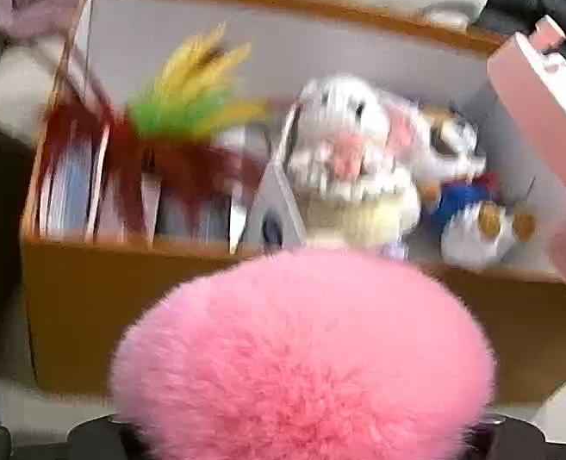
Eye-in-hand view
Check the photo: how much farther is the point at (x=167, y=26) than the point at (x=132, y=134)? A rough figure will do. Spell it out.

Eight centimetres.

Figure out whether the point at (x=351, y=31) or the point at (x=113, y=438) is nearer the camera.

The point at (x=113, y=438).

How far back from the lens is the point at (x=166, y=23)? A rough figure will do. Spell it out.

Thirty-five centimetres.

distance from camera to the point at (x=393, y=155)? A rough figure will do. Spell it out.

Thirty-five centimetres.

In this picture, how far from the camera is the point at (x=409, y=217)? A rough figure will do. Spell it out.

Thirty-five centimetres.

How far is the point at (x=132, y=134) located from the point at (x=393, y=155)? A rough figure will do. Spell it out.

Fifteen centimetres.

